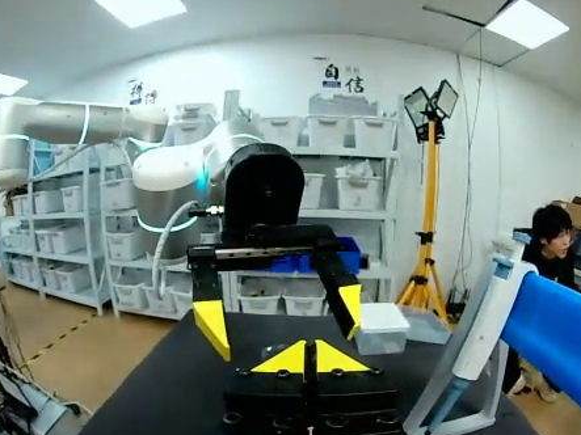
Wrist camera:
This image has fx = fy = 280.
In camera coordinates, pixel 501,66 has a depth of 201.4 cm.
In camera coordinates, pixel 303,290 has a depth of 211.0 cm.
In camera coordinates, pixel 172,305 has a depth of 197.9 cm.
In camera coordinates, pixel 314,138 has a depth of 184.8 cm.
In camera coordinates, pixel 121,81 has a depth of 241.8 cm.
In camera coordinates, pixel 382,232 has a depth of 226.1 cm.
